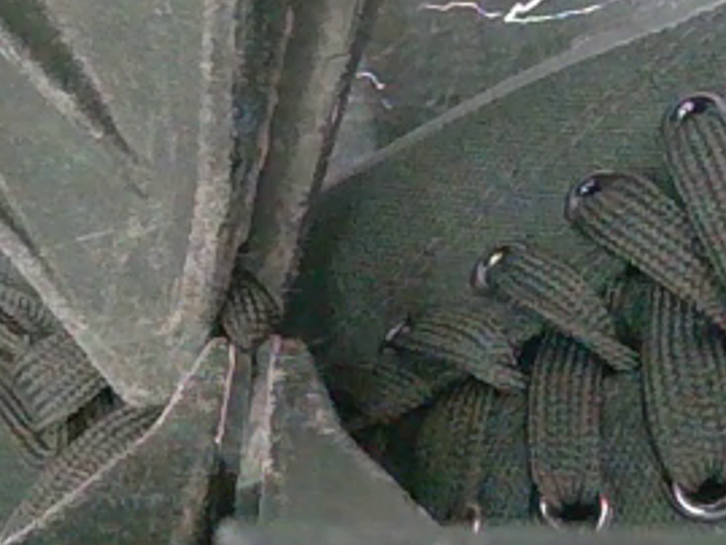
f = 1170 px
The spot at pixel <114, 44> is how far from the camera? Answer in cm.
12.1
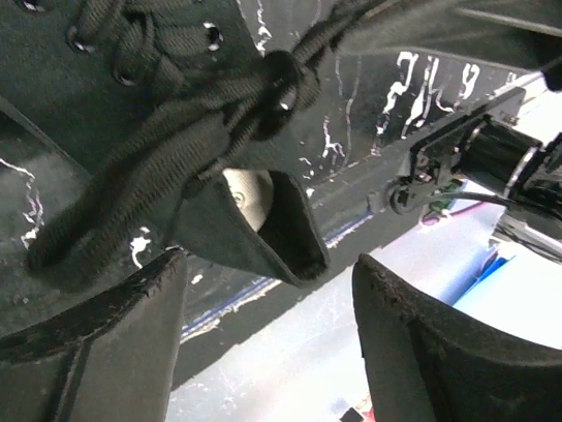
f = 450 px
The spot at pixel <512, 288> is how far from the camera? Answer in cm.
93.4
